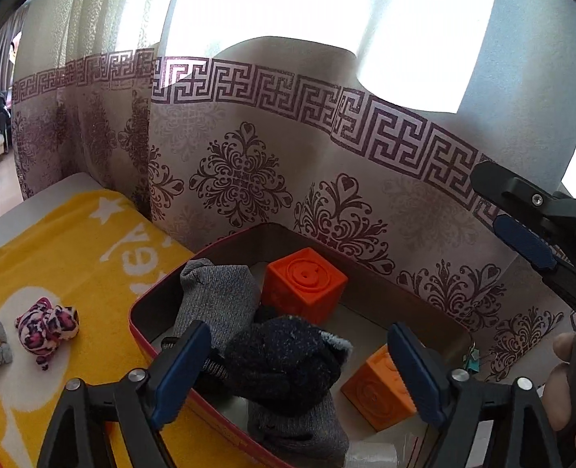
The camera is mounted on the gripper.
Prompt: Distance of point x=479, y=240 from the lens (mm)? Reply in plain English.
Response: Point x=479, y=240 sits 153 mm from the camera.

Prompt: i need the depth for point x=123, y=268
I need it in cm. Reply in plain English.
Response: In camera coordinates, point x=123, y=268 has a depth of 23.3 cm.

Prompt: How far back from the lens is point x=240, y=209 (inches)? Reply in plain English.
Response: The distance between the lens and point x=240, y=209 is 13.3 in.

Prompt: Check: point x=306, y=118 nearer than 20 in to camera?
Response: Yes

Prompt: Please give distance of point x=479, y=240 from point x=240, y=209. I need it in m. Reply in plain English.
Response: distance from point x=479, y=240 to point x=240, y=209 is roughly 0.284 m

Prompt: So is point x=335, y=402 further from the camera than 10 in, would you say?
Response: No

